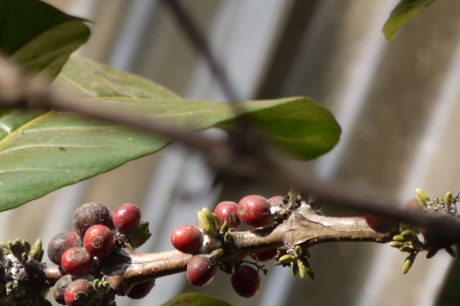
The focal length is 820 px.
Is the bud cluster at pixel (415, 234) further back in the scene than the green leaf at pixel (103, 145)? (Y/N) N
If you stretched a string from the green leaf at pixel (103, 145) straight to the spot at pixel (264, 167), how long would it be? About 18.9 cm
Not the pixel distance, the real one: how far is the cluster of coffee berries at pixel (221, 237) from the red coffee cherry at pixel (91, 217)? About 5.7 cm
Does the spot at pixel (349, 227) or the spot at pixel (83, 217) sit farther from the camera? The spot at pixel (83, 217)
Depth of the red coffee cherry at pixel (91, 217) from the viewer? About 32.1 cm
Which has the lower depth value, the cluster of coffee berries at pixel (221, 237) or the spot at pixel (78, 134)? The cluster of coffee berries at pixel (221, 237)
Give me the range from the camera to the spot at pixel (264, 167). About 15.8 cm
